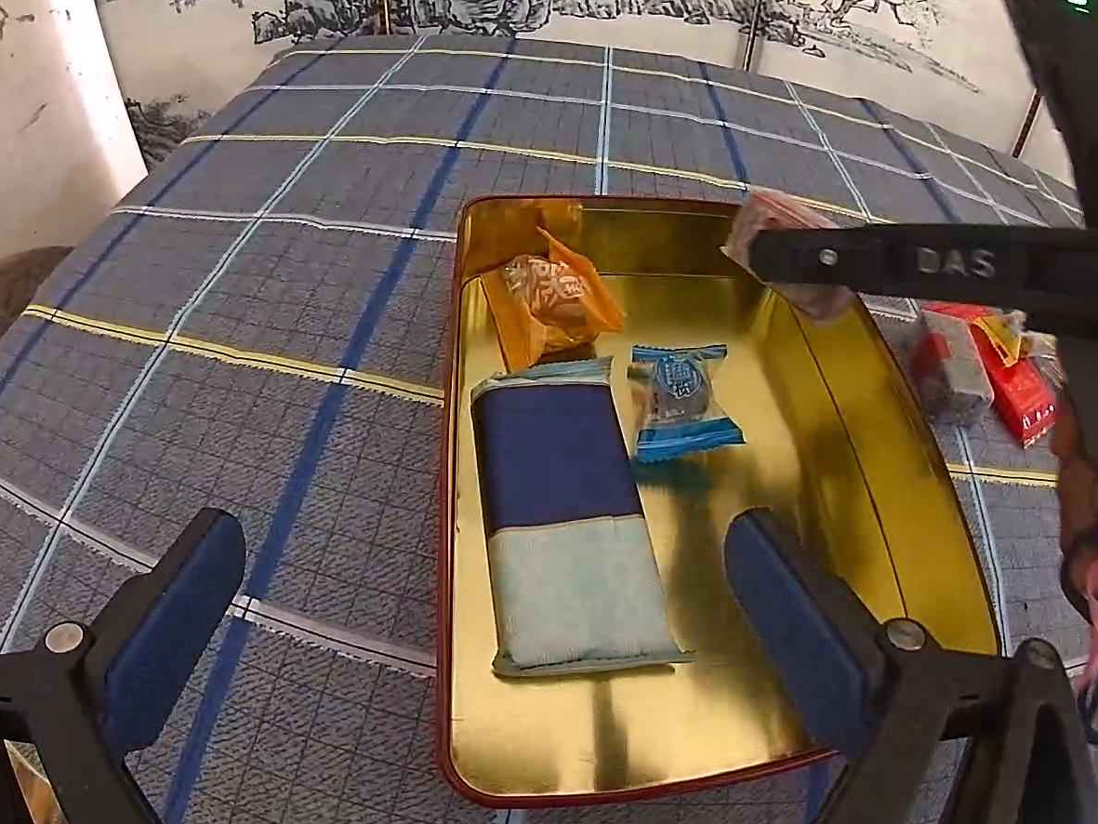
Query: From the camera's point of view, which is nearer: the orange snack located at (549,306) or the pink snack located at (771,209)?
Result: pink snack
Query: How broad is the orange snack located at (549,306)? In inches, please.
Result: 2.0
